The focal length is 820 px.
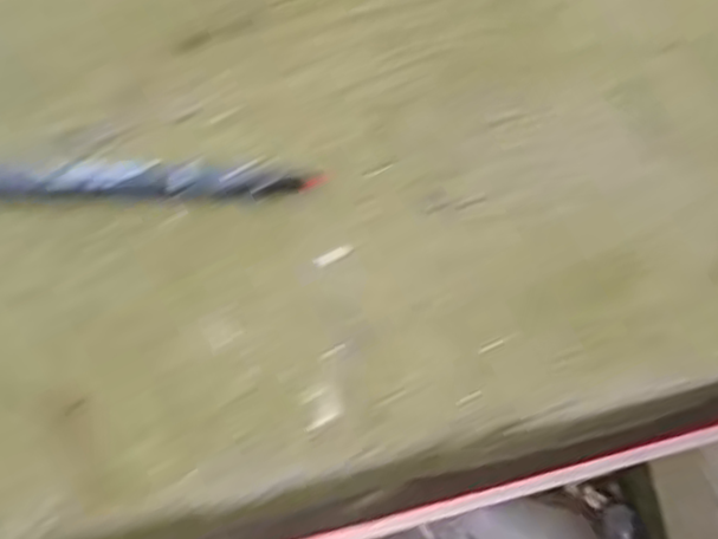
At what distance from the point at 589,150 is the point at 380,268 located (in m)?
0.073

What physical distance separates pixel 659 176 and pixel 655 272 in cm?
2.9

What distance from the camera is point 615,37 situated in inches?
10.21

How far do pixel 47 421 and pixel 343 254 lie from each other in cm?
9.3

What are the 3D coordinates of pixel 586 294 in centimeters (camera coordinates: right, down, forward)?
(6.4, 0.7, 23.5)

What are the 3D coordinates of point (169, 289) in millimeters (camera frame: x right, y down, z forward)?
(-53, 6, 230)

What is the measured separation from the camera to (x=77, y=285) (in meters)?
0.227

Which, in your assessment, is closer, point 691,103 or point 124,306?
point 124,306

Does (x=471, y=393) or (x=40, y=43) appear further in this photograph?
(x=40, y=43)

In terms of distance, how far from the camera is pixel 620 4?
263 millimetres

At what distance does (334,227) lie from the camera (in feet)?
0.781

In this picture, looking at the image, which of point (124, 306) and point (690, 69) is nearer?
point (124, 306)

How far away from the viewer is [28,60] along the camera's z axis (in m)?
0.258

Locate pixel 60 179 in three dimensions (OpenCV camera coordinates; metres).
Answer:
(-0.085, -0.026, 0.231)

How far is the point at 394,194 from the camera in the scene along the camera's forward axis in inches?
9.51

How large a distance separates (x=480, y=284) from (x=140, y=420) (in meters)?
0.102

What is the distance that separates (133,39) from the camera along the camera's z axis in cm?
25.6

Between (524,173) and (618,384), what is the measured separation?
2.61 inches

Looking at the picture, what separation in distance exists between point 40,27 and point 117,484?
14.9 cm

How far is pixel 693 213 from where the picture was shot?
24.3 cm

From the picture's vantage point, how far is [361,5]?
0.259 meters
